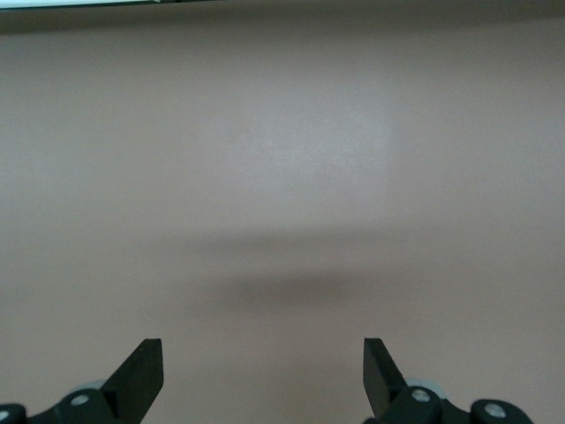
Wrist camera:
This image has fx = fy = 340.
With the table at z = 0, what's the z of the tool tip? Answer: I'd estimate 14.9 in.
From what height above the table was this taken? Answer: It's 21.1 in up.
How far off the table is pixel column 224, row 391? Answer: It's 0.0 in up.
